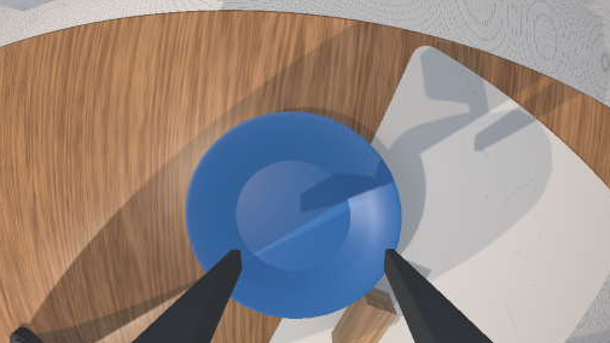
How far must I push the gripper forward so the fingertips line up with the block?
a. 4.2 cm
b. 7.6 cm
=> a. 4.2 cm
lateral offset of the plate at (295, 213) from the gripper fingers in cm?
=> left: 1.2 cm
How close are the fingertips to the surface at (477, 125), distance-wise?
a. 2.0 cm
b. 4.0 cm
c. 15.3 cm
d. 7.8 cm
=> c. 15.3 cm
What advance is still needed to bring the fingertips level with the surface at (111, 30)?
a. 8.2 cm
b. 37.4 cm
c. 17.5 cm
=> a. 8.2 cm
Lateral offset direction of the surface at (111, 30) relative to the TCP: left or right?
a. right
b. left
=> b. left
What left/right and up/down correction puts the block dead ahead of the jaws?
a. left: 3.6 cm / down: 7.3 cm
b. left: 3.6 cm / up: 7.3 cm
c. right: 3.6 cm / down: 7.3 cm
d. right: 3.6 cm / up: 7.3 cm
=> c. right: 3.6 cm / down: 7.3 cm
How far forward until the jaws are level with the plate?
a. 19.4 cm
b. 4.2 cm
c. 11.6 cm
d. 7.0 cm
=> d. 7.0 cm
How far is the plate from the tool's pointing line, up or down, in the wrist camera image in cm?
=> up: 0.1 cm
